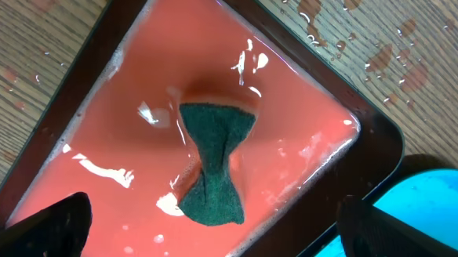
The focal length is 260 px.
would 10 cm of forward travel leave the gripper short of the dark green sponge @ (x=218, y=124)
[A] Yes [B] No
[B] No
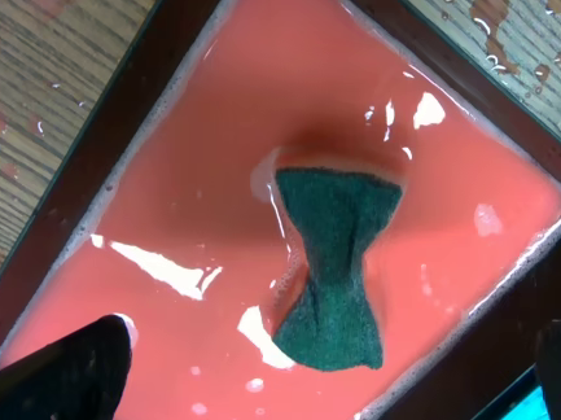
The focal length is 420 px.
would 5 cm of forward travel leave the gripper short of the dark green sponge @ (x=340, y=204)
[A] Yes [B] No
[A] Yes
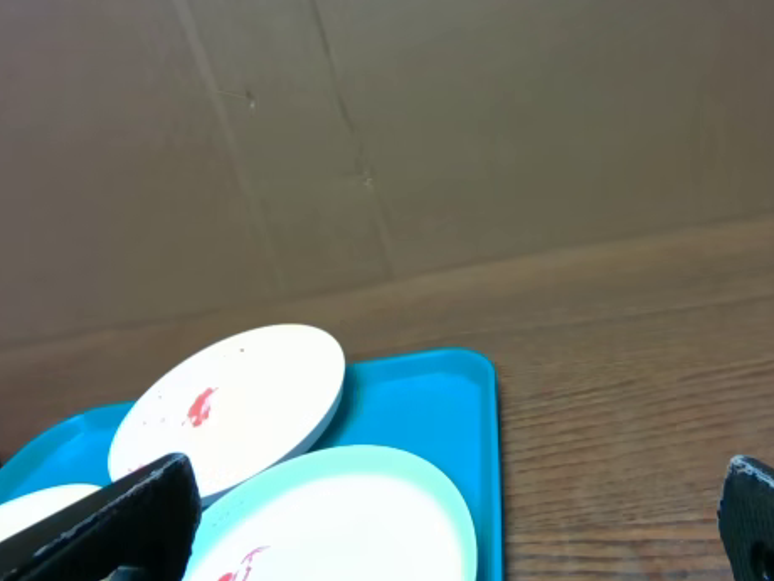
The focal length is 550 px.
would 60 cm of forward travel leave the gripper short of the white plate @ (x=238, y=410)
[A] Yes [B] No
[B] No
